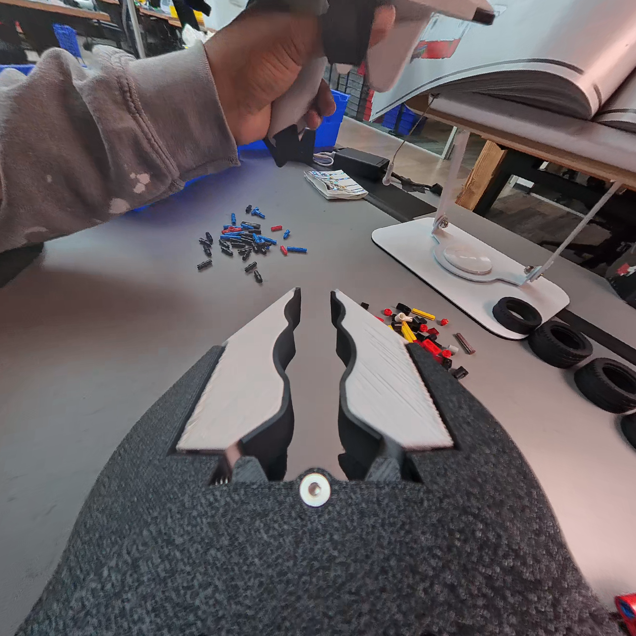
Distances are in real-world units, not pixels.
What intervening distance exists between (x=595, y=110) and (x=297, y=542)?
11.74 inches

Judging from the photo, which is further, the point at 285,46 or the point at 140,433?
the point at 285,46

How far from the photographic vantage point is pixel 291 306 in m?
0.120

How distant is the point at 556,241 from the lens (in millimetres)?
2013

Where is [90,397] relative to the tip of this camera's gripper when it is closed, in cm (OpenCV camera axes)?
(-14.9, 6.6, 2.2)

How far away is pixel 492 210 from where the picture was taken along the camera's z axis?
2484 millimetres

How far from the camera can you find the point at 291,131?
235mm

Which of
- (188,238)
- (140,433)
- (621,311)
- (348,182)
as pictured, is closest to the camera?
(140,433)

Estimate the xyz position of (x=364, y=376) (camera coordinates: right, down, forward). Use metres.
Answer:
(0.014, 0.018, 0.082)

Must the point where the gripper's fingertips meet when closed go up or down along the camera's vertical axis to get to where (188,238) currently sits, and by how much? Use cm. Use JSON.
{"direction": "up", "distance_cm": 7.8}

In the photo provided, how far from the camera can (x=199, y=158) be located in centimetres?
19.4

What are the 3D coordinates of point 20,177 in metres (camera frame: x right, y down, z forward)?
(-0.179, -0.084, 0.160)

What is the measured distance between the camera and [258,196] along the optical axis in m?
0.416

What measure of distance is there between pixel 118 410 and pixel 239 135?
0.696 ft

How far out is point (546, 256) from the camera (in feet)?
1.362

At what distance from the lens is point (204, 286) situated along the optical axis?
26.2 cm

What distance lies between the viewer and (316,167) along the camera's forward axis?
0.547 meters

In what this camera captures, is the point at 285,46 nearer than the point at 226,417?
No

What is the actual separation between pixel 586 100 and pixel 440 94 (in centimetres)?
12.4

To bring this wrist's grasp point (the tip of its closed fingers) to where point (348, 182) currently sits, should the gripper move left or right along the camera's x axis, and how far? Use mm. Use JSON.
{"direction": "right", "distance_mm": 55}

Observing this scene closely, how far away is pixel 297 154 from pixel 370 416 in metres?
0.594

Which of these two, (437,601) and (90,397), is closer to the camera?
(437,601)

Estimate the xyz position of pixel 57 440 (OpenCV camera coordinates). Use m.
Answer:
(-0.151, 0.071, 0.155)

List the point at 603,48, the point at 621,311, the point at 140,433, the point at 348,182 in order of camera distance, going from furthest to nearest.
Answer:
1. the point at 348,182
2. the point at 621,311
3. the point at 603,48
4. the point at 140,433

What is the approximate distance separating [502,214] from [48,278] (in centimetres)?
306.9

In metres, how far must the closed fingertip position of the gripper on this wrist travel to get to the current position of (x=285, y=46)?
0.164

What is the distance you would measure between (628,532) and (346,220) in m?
0.394
